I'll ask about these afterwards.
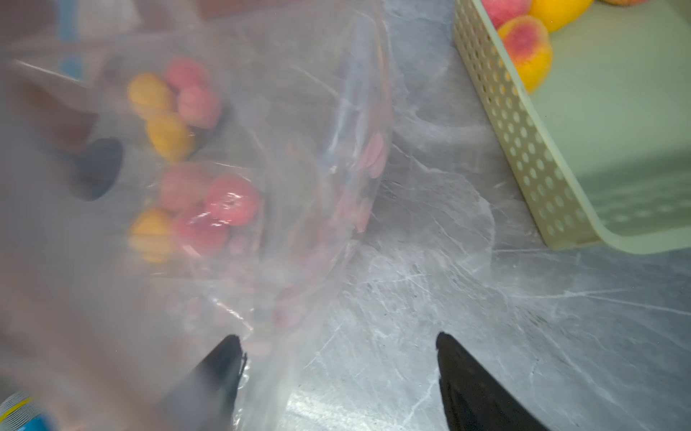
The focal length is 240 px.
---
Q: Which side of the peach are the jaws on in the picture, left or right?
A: Left
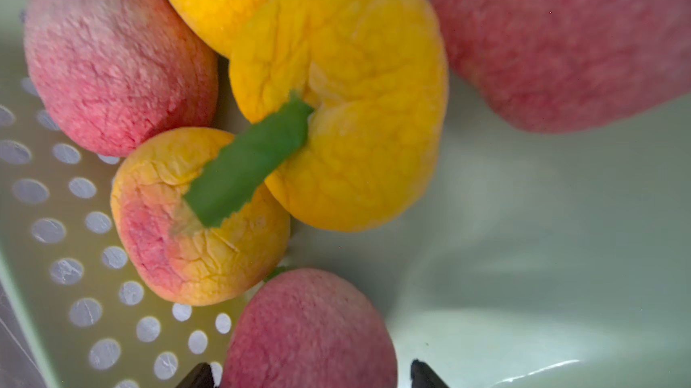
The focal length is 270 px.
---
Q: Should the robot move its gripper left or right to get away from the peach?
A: Right
